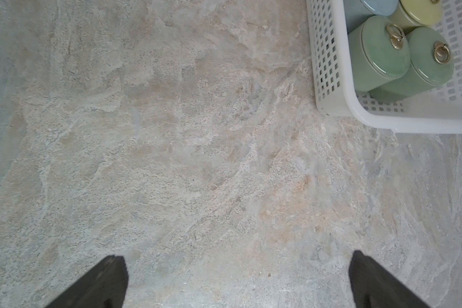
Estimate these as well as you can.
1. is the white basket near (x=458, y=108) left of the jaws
No
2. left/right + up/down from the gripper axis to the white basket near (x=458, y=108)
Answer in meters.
It's 0.338 meters to the right and 0.062 meters down.
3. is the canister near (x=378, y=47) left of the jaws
No
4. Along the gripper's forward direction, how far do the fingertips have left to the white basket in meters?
That'd be 0.284 meters.
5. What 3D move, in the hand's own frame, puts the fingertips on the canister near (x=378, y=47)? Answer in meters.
In the end effector's own frame, reaching the canister near (x=378, y=47) takes a move of 0.170 meters to the right, 0.031 meters up and 0.245 meters forward.
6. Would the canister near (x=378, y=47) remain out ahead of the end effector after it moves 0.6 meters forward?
No
